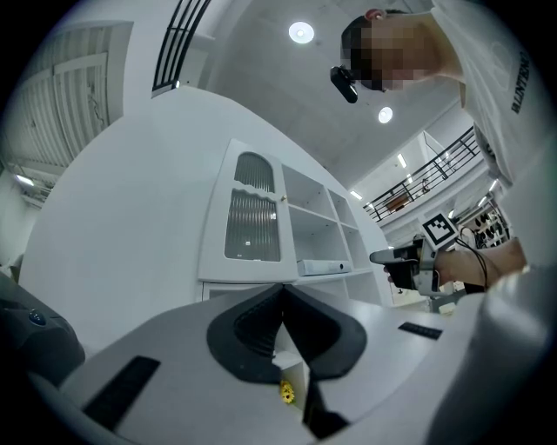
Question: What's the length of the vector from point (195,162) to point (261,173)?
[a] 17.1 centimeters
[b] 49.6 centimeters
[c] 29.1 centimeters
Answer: [b] 49.6 centimeters

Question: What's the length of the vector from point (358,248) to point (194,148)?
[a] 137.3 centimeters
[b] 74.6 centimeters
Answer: [a] 137.3 centimeters

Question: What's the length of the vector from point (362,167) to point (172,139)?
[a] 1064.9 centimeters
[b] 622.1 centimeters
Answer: [b] 622.1 centimeters

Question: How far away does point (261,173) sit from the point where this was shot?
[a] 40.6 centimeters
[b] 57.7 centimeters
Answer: [b] 57.7 centimeters

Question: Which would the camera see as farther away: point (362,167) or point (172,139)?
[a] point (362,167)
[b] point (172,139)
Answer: [a] point (362,167)

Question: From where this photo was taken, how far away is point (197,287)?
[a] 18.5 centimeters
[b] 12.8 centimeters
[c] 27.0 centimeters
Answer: [c] 27.0 centimeters

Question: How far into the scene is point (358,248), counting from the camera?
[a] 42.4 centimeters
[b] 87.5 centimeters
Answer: [b] 87.5 centimeters

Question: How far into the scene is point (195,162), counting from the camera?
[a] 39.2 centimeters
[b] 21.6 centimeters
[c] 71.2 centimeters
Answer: [c] 71.2 centimeters

